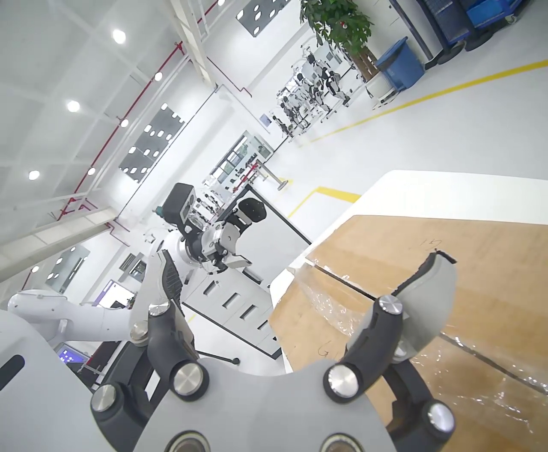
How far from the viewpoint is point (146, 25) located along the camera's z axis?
11.207 ft

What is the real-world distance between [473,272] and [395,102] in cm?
312.6

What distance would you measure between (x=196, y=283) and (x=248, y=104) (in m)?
4.99

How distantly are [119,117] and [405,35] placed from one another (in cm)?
522.6

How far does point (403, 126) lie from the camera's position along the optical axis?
201.6 centimetres

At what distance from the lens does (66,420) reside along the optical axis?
12.19 inches

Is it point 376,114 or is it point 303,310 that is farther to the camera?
point 376,114

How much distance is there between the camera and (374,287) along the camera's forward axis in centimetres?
23.6

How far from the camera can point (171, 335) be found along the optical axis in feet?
0.24

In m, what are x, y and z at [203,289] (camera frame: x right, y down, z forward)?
(-0.319, 0.292, 1.015)

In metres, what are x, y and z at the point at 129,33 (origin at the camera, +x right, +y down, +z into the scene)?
(-2.379, -3.331, 3.265)

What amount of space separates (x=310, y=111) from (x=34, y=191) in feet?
18.05

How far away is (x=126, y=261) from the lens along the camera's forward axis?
16.026 ft

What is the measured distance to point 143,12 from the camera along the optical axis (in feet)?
10.50

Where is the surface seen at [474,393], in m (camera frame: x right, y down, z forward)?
(0.129, 0.102, 0.123)

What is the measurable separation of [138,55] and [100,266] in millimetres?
4474

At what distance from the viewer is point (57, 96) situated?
9.694 feet

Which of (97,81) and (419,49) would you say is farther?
(97,81)

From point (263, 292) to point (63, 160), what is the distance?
194.42 inches

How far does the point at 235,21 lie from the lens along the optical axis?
431.4 cm

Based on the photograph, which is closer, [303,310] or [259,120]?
[303,310]

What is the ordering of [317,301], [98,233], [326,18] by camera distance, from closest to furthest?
[317,301] → [326,18] → [98,233]

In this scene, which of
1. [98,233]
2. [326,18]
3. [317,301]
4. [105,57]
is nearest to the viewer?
[317,301]
